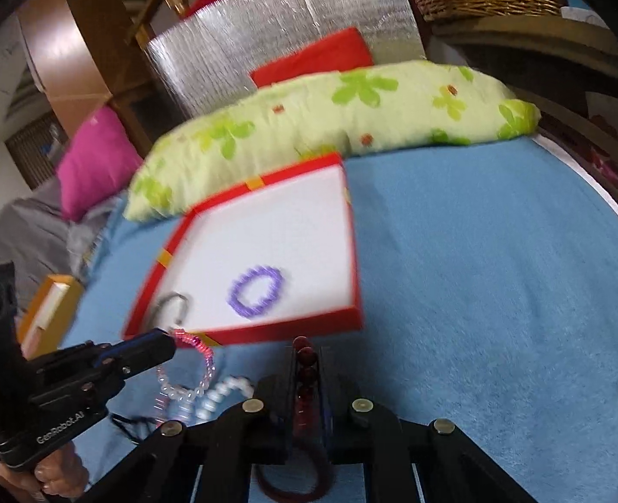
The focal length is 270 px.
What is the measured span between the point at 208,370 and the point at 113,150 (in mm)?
867

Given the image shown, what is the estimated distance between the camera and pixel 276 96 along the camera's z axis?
0.421m

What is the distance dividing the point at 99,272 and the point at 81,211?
0.365m

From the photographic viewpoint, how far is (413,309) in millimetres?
185

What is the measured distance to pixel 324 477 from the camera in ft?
0.384

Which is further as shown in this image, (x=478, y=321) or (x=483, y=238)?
(x=483, y=238)

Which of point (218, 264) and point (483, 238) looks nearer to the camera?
point (483, 238)

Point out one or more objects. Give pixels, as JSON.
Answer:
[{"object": "dark red bracelet", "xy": [305, 370]}]

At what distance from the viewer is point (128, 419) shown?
7.32 inches

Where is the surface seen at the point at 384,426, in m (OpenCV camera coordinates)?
(0.022, 0.048, 0.061)

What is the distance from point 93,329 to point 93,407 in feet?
1.218

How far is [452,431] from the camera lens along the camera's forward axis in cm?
5.5

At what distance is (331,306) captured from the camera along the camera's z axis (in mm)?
209

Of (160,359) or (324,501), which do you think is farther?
(160,359)

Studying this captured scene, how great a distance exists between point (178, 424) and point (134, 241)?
2.005ft

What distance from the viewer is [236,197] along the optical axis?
41.5cm

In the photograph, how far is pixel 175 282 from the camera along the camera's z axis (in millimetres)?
318

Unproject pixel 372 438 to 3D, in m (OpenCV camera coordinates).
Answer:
(0.018, 0.049, 0.057)
